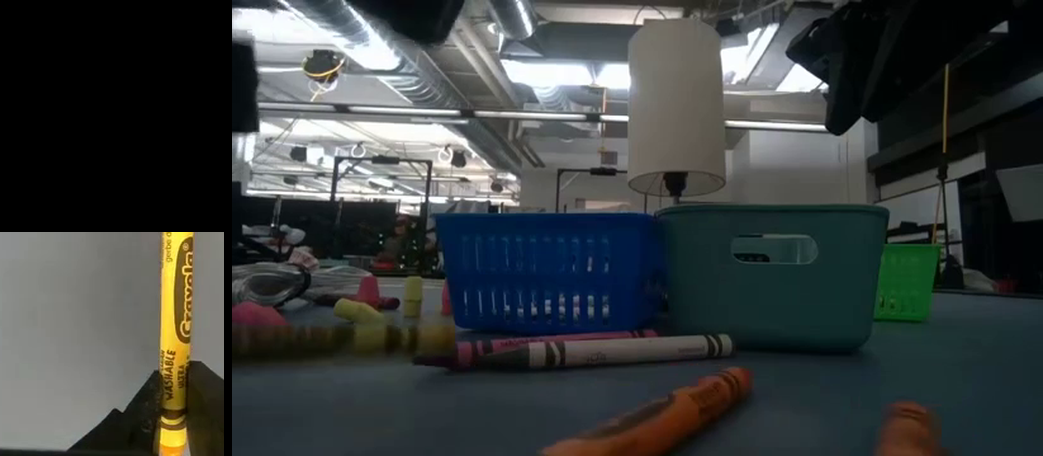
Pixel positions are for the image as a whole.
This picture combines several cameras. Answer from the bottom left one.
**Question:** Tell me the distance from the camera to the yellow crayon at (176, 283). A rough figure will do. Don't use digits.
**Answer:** Eighty-eight millimetres.

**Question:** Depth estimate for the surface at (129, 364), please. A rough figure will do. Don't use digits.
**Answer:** One hundred twenty millimetres.

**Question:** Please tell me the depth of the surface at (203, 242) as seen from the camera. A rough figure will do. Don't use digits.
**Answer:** One hundred ten millimetres.

